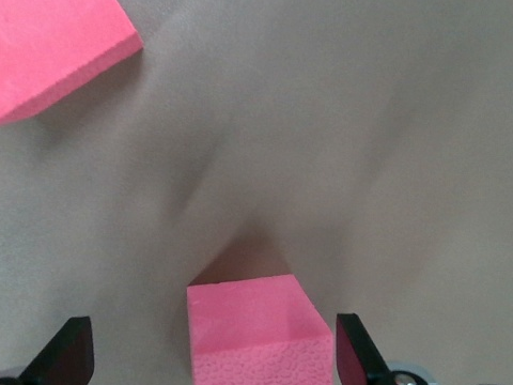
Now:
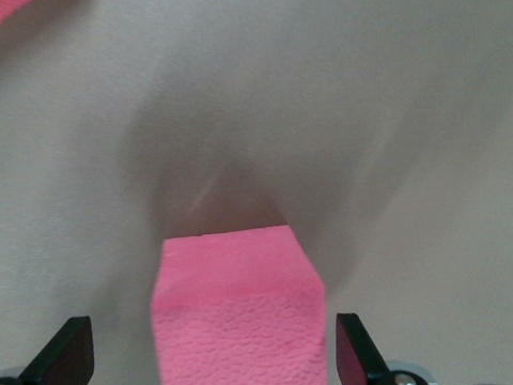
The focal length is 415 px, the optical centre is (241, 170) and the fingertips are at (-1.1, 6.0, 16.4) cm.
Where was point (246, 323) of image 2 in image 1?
[270, 365]
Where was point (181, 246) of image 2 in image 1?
[203, 294]
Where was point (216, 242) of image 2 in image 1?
[234, 290]
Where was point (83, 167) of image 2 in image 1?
[121, 224]
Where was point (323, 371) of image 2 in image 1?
out of view
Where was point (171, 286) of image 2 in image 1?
[205, 334]
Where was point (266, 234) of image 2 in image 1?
[276, 283]
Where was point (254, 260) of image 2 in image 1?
[271, 309]
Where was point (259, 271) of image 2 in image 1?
[277, 320]
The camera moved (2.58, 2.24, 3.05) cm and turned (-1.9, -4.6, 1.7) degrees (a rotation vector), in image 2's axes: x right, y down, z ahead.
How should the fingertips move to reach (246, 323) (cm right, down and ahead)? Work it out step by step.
In image 1: (270, 365)
Lens distortion: small
Without the rotation = (270, 365) rotated by (1.9, 4.6, -1.7) degrees = (309, 349)
Disparity in x = 309 − 246 = 63 px
Pixels from centre = 309 − 241 = 68 px
Depth = (focal length × move right − pixels from centre × move ahead) ÷ disparity = (415 × 2.58 − 68 × 3.05) ÷ 63 = (1070.7 − 207.4) ÷ 63 = 863.3 ÷ 63 = 13.7 cm
Right of the camera = (x − centre x) × depth ÷ focal length = (246 − 241) × 13.7 ÷ 415 = 0.2 cm
Down from the camera = (y − centre y) × depth ÷ focal length = (323 − 170) × 13.7 ÷ 415 = 5.1 cm
From the fingertips = (right, down, depth) − fingertips = (0.2, 5.1, 13.7) − (-1.1, 6.0, 16.4) = (1.3, -0.9, -2.7) cm
Between the fingers? maybe
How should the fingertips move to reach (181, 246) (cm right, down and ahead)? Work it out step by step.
In image 1: (203, 294)
Lens distortion: small
Without the rotation = (203, 294) rotated by (1.9, 4.6, -1.7) degrees = (240, 279)
Disparity in x = 240 − 181 = 59 px
Pixels from centre = 240 − 241 = -1 px
Depth = (focal length × move right − pixels from centre × move ahead) ÷ disparity = (415 × 2.58 − (-1) × 3.05) ÷ 59 = (1070.7 − (-3.05)) ÷ 59 = 1073.75 ÷ 59 = 18.2 cm
Right of the camera = (x − centre x) × depth ÷ focal length = (181 − 241) × 18.2 ÷ 415 = -2.6 cm
Down from the camera = (y − centre y) × depth ÷ focal length = (246 − 170) × 18.2 ÷ 415 = 3.3 cm
From the fingertips = (right, down, depth) − fingertips = (-2.6, 3.3, 18.2) − (-1.1, 6.0, 16.4) = (-1.5, -2.7, 1.8) cm
Between the fingers? no
